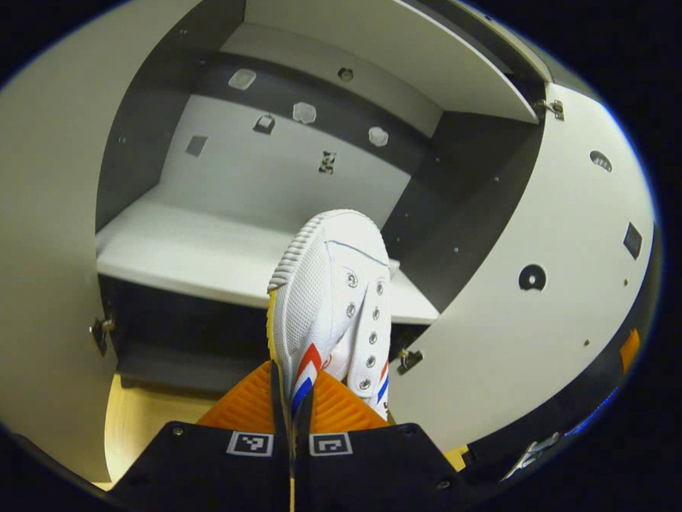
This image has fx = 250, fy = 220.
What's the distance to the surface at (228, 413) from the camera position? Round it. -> approx. 3 inches
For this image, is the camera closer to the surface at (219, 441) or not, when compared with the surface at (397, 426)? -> yes
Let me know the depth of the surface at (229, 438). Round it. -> approx. 2 inches
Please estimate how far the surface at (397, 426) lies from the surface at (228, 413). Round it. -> approx. 3 inches
